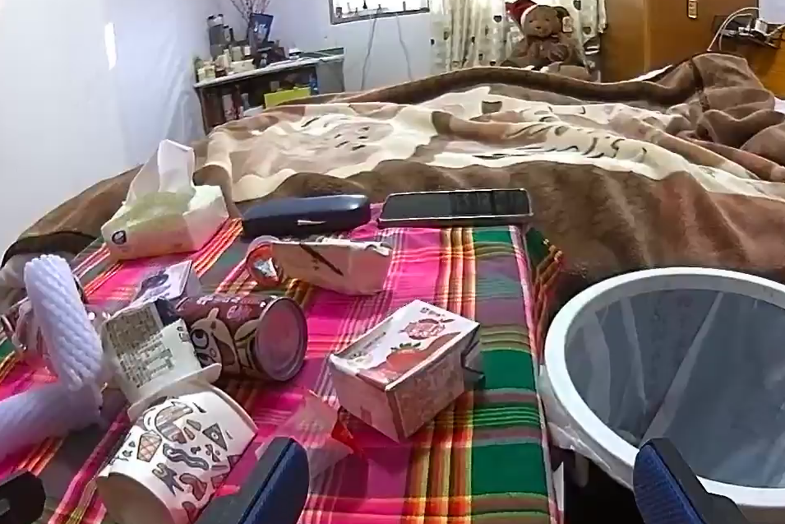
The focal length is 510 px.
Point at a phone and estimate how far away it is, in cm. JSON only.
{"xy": [439, 206], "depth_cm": 52.3}
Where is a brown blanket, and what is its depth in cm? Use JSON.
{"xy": [685, 165], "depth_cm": 74.4}
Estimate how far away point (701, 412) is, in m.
0.402
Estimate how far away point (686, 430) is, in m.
0.408
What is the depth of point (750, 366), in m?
0.373
